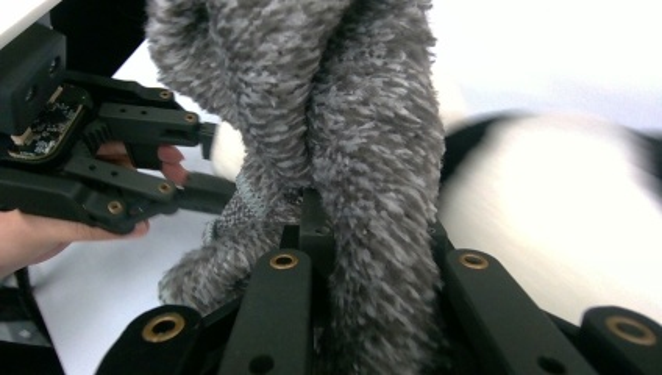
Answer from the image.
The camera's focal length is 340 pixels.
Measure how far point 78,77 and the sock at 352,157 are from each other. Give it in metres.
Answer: ~0.167 m.
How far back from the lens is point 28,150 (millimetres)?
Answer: ~141 mm.
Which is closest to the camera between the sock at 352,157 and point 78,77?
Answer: The sock at 352,157.
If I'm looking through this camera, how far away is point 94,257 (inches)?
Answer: ~12.6 in.
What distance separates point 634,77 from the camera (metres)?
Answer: ~0.206 m.
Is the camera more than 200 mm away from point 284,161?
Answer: No.
